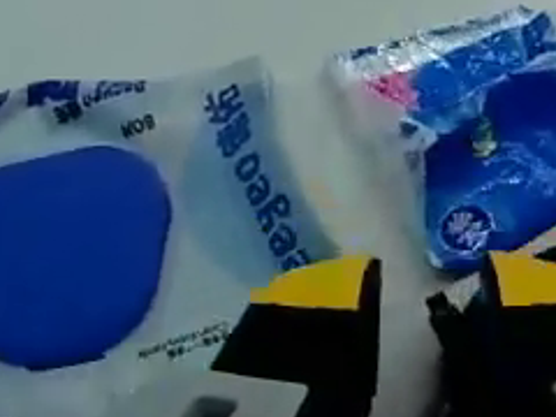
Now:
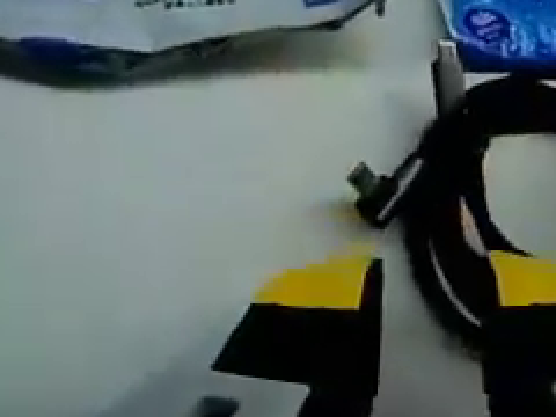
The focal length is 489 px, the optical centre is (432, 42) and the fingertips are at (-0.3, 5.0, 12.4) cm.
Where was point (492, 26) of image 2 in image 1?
[470, 227]
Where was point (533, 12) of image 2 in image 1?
[504, 182]
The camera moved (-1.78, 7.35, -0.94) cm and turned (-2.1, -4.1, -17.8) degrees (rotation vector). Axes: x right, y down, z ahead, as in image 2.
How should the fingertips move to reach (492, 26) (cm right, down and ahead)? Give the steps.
Match in image 1: (470, 227)
Lens distortion: small
Corrected for the turn = (470, 227) rotated by (2.1, 4.1, 17.8) degrees = (449, 216)
Shift in y = 216 - 26 = 190 px
Pixels from centre = 216 - 42 = 174 px
Depth = (focal length * move down - pixels from centre * move ahead) / shift = (489 * 7.35 - 174 * (-0.94)) / 190 = (3594.15 - (-163.56)) / 190 = 3757.71 / 190 = 19.8 cm
Right of the camera = (x - centre x) * depth / focal length = (492 - 432) * 19.8 / 489 = 2.4 cm
Down from the camera = (y - centre y) * depth / focal length = (26 - 42) * 19.8 / 489 = -0.6 cm
From the fingertips = (right, down, depth) - fingertips = (2.4, -0.6, 19.8) - (-0.3, 5.0, 12.4) = (2.7, -5.6, 7.4) cm
Between the fingers? no
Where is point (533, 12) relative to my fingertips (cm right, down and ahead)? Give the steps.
Match in image 1: (504, 182)
Lens distortion: small
Corrected for the turn = (504, 182) rotated by (2.1, 4.1, 17.8) degrees = (495, 185)
Shift in y = 185 - 12 = 173 px
Pixels from centre = 185 - 42 = 143 px
Depth = (focal length * move down - pixels from centre * move ahead) / shift = (489 * 7.35 - 143 * (-0.94)) / 173 = (3594.15 - (-134.42)) / 173 = 3728.57 / 173 = 21.6 cm
Right of the camera = (x - centre x) * depth / focal length = (533 - 432) * 21.6 / 489 = 4.5 cm
Down from the camera = (y - centre y) * depth / focal length = (12 - 42) * 21.6 / 489 = -1.3 cm
From the fingertips = (right, down, depth) - fingertips = (4.5, -1.3, 21.6) - (-0.3, 5.0, 12.4) = (4.8, -6.3, 9.2) cm
Between the fingers? no
